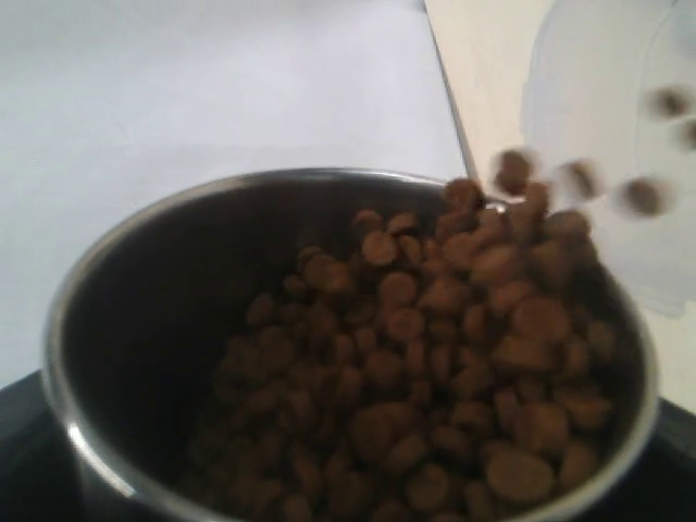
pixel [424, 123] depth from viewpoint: 0.455 m.
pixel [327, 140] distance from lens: 0.419 m.
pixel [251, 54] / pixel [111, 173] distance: 0.141 m.
